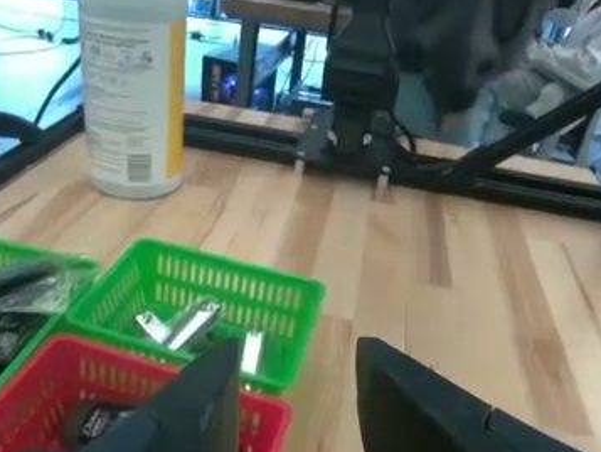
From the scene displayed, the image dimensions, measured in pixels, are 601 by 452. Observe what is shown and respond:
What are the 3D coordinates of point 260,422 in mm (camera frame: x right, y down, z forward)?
(-23, 111, 302)

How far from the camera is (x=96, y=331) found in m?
0.324

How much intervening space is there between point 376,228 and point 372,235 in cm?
1.5

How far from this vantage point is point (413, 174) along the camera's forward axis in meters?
0.710

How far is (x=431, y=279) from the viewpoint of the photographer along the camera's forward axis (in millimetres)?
538

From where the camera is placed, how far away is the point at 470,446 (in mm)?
64

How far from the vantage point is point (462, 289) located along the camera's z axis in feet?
1.730

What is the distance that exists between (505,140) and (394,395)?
2.127 feet

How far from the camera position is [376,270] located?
1.760 feet

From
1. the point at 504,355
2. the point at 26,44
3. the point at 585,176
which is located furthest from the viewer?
the point at 26,44

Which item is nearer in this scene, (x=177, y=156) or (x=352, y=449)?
(x=352, y=449)

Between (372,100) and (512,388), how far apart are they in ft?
1.245

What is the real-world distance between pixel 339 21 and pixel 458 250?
0.997 ft

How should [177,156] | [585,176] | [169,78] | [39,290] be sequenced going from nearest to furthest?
[39,290] < [169,78] < [177,156] < [585,176]

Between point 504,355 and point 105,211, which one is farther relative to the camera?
point 105,211

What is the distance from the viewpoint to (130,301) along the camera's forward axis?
1.333 feet

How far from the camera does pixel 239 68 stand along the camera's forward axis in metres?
2.016

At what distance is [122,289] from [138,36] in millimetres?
254

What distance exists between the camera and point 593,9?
2.286 metres

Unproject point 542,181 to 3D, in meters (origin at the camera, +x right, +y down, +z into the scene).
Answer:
(0.314, -0.057, 0.741)

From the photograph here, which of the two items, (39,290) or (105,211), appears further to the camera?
(105,211)

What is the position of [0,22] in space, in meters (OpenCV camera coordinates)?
(-2.309, -1.564, 4.103)

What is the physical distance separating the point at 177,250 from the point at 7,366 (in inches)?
5.90
